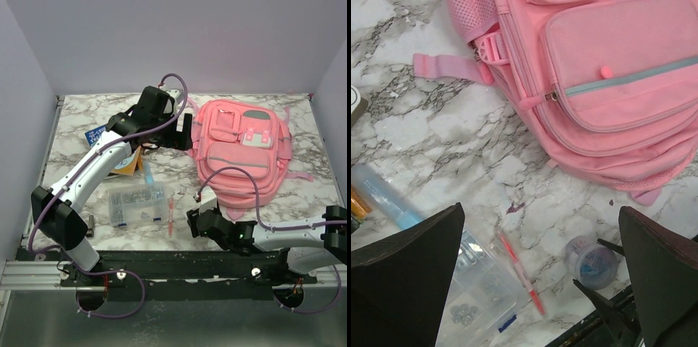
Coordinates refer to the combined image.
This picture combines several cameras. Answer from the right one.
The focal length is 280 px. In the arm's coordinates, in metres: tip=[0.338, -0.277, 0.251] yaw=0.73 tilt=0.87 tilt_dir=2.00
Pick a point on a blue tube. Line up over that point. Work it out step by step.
Blue tube: pixel (385, 195)
Spot straight below the gripper: (489, 182)
Error right in the picture ≈ -0.118 m
Error up in the picture ≈ -0.011 m
Picture right, in the arm's axes = (cos(yaw), sin(yaw)) = (cos(0.73), sin(0.73)) = (0.745, 0.667)
Picture up, in the arm's axes = (-sin(yaw), cos(yaw)) = (-0.667, 0.745)
Move = error right × picture right + error up × picture up = -0.118 × (0.745, 0.667) + (-0.011) × (-0.667, 0.745) = (-0.081, -0.087) m
Goal = tip + move = (0.338, -0.277) + (-0.081, -0.087) = (0.257, -0.364) m
Distance to move = √((-0.081)² + (-0.087)²) = 0.119 m
Already lined up (within 0.02 m)? 0.119 ≥ 0.02, so no
